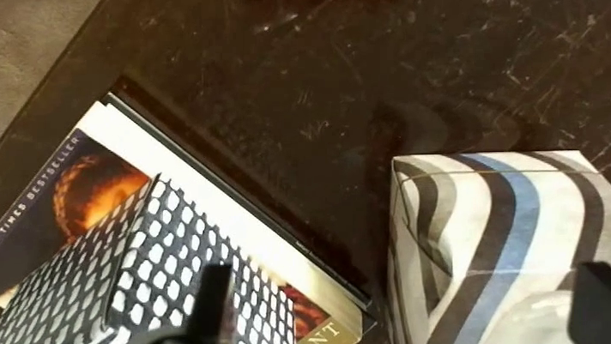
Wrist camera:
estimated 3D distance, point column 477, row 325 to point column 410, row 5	7 inches
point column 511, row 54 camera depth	14 inches
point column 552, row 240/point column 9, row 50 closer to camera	point column 552, row 240
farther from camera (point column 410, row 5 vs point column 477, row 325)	point column 410, row 5
